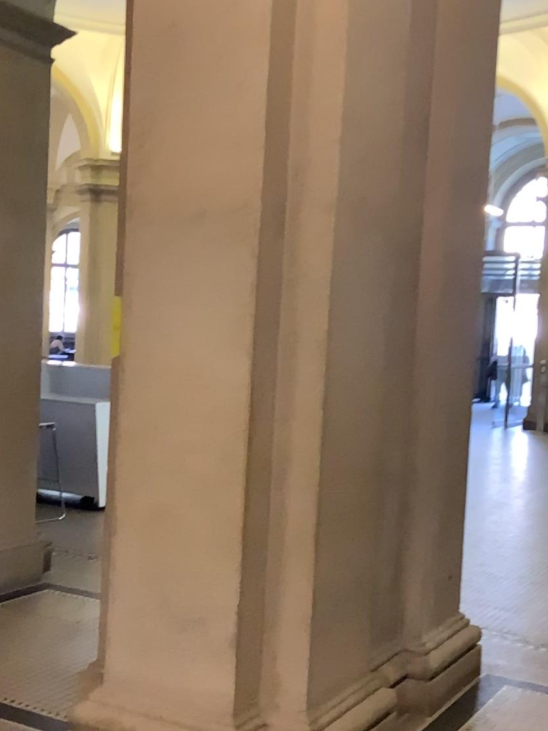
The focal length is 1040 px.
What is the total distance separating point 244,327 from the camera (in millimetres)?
3359

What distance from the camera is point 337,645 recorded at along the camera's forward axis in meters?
3.72

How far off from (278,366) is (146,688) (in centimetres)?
119

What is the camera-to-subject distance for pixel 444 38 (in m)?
4.27

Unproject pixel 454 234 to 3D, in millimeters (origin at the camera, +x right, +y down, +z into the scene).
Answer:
(763, -555, 4419)

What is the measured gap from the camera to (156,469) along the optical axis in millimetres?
3514

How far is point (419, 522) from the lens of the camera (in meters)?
4.36

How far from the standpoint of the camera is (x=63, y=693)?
4.21 m

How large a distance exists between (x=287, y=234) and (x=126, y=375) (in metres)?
0.73

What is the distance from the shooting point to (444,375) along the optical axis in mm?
4447

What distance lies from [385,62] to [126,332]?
1283mm

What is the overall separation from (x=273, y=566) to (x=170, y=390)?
677mm

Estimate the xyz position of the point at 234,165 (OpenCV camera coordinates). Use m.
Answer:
(-0.13, -0.64, 3.36)

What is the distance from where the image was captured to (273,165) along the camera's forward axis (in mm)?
3436

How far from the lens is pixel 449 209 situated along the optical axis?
4.38m

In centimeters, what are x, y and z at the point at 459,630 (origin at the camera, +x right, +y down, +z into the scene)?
(83, 119, 466)
